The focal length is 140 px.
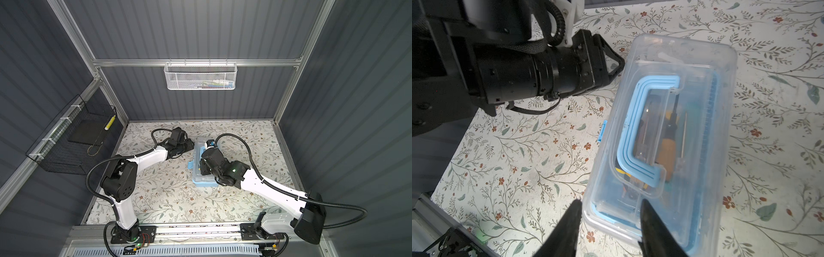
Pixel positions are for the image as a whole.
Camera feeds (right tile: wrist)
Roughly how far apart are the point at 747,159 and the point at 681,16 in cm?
35.4

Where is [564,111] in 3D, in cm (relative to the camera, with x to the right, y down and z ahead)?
(-12.5, -3.6, 39.3)

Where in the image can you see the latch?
[602, 131]

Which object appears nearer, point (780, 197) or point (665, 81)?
point (665, 81)

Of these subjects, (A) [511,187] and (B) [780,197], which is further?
(A) [511,187]

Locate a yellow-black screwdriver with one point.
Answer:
[668, 149]

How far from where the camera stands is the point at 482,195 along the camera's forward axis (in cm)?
38.8

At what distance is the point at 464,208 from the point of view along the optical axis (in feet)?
1.286

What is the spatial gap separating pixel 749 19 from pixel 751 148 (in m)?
0.282

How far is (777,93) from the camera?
26.6 cm

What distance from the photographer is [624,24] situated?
433 mm

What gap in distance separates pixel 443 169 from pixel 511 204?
13.39 inches

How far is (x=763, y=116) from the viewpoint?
262mm

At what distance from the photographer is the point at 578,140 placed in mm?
354

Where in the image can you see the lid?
(690, 56)

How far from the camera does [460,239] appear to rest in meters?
0.354

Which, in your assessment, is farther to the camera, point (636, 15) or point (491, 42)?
point (636, 15)

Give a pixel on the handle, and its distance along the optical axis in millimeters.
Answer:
(625, 137), 177 millimeters

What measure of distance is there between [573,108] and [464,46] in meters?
0.271

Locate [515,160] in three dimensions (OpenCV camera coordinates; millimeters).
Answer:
(-256, 88, 391)

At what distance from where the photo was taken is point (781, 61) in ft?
0.919
